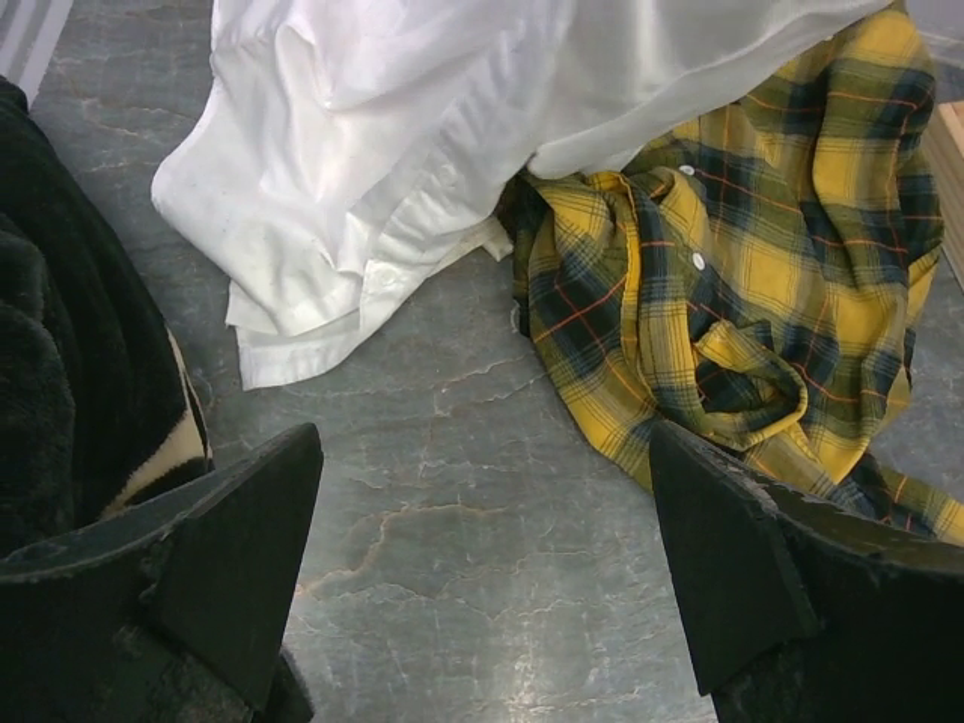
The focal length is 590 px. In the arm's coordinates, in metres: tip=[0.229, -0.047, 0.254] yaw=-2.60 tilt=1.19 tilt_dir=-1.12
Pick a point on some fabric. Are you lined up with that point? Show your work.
Fabric: pixel (101, 425)
Going straight down, the gripper lands at: (398, 502)
Offset right in the image: about -0.138 m
Offset up in the image: about 0.022 m
Image right, in the arm's axes = (cos(yaw), sin(yaw)) = (cos(-2.60), sin(-2.60)) = (-0.857, -0.516)
Image up, in the arm's axes = (-sin(yaw), cos(yaw)) = (0.516, -0.857)
Move = offset right * image right + offset up * image up = -0.138 * (-0.857, -0.516) + 0.022 * (0.516, -0.857) = (0.130, 0.052) m
New position = tip + move = (0.229, -0.047) + (0.130, 0.052) = (0.359, 0.005) m
Distance to move = sqrt(0.130^2 + 0.052^2) = 0.140 m
Lined up (within 0.02 m)? 0.140 >= 0.02, so no
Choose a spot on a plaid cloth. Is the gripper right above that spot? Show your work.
Plaid cloth: pixel (728, 286)
Going straight down, the gripper lands at: (398, 502)
Offset right in the image: about 0.225 m
Offset up in the image: about 0.149 m
Image right, in the arm's axes = (cos(yaw), sin(yaw)) = (cos(-2.60), sin(-2.60)) = (-0.857, -0.516)
Image up, in the arm's axes = (-sin(yaw), cos(yaw)) = (0.516, -0.857)
Move = offset right * image right + offset up * image up = 0.225 * (-0.857, -0.516) + 0.149 * (0.516, -0.857) = (-0.116, -0.244) m
New position = tip + move = (0.229, -0.047) + (-0.116, -0.244) = (0.113, -0.291) m
Distance to move = sqrt((-0.116)^2 + (-0.244)^2) = 0.270 m
Lined up (within 0.02 m)? 0.270 >= 0.02, so no
